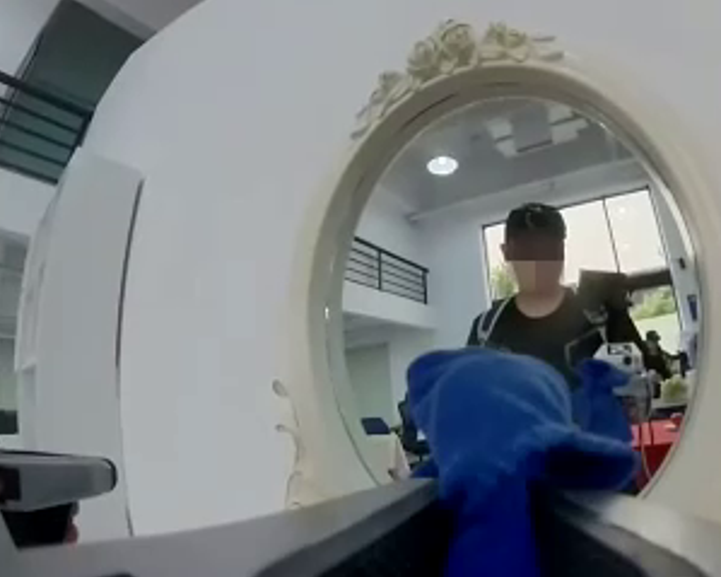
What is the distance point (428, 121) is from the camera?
0.491 m

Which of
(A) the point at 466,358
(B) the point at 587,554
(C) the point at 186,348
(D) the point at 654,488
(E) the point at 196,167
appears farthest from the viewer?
(E) the point at 196,167

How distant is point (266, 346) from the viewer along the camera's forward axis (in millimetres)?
609

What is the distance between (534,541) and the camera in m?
0.078

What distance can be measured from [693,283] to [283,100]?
75.2 centimetres

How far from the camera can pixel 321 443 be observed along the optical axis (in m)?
0.447

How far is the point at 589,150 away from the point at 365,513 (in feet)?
1.363

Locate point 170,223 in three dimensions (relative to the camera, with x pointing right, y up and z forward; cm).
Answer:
(-50.3, 16.6, 97.5)

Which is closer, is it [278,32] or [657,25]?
[657,25]

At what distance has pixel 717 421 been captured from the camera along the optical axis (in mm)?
183

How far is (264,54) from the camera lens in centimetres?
83.2

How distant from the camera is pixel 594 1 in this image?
1.087 feet

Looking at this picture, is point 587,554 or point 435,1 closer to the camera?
point 587,554

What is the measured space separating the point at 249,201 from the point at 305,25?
0.414m

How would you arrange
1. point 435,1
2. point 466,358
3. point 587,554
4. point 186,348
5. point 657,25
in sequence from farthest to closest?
1. point 186,348
2. point 435,1
3. point 657,25
4. point 466,358
5. point 587,554

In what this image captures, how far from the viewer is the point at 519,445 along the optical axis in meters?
0.084

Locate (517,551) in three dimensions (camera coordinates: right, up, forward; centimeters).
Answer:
(3.7, -7.1, 7.8)

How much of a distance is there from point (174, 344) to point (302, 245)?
0.497 metres

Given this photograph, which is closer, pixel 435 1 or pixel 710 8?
pixel 710 8

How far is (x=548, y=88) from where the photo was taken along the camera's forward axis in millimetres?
363

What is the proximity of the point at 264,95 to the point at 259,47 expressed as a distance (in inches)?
8.56

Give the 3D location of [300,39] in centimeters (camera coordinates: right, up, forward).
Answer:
(-15.9, 52.4, 73.6)

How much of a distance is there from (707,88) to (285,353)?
23.98 inches
